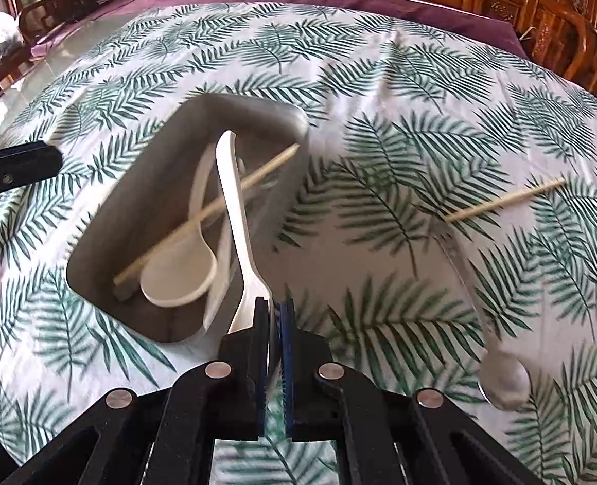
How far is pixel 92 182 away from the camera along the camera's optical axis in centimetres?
28.7

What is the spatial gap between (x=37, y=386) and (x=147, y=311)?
134mm

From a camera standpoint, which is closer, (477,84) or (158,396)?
(158,396)

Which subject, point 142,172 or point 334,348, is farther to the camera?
point 142,172

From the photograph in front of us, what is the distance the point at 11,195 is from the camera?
28.2cm

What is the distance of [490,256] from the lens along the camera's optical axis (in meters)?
0.23

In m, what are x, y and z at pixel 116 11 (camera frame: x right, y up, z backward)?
(-0.789, 1.026, -0.949)

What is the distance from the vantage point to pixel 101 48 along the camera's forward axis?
482 mm

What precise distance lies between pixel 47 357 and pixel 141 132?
0.868 feet

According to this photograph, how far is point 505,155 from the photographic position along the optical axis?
289mm

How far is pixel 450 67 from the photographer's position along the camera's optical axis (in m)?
0.38

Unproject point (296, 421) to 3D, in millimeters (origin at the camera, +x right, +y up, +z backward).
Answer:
(0, -43, -67)

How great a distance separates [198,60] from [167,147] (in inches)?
9.30

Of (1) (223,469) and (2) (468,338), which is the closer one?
(1) (223,469)

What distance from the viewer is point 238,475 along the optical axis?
16.3 cm

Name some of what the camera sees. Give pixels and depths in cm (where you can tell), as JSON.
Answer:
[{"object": "white spoon", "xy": [235, 223]}, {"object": "tray", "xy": [111, 238], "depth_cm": 21.6}]

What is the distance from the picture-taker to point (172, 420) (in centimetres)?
6.0

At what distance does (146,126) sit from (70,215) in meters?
0.14
